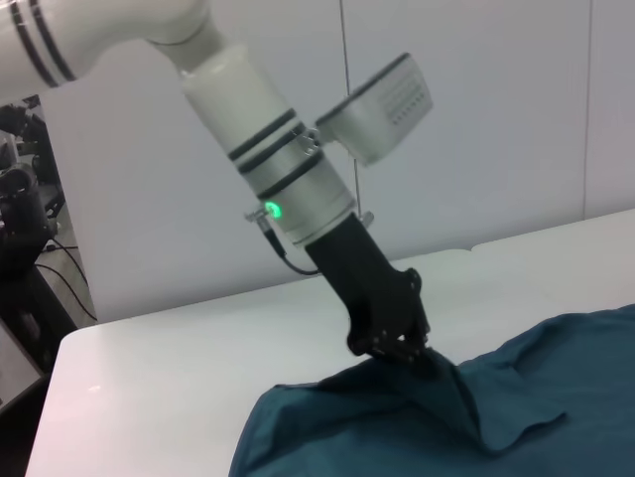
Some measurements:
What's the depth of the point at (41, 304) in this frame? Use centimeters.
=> ~166.5 centimeters
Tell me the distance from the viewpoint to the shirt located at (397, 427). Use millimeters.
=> ~534 millimeters
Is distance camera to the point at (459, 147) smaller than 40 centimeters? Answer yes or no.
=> no
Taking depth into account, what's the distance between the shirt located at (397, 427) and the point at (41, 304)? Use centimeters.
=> ~140.9 centimeters
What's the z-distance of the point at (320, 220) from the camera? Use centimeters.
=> ~46.0 centimeters
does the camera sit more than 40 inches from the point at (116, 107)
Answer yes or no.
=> no
